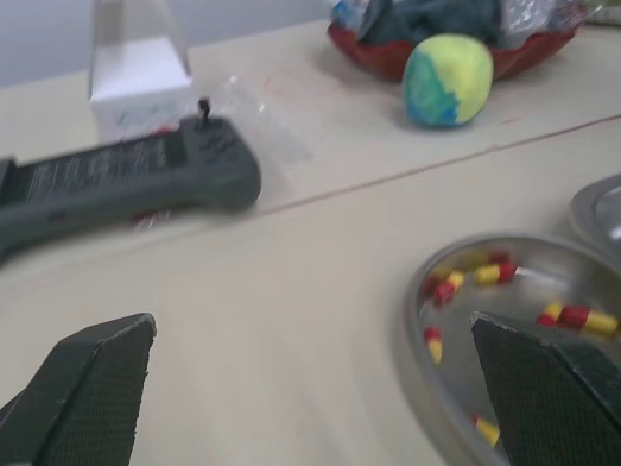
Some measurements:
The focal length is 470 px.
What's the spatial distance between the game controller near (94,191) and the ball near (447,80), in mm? That's roughly 269 millimetres.
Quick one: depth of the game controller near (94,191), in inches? The depth is 11.8 inches.
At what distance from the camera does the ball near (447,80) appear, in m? It's roughly 0.348 metres from the lens.
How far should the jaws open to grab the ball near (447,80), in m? Maybe 0.067 metres.
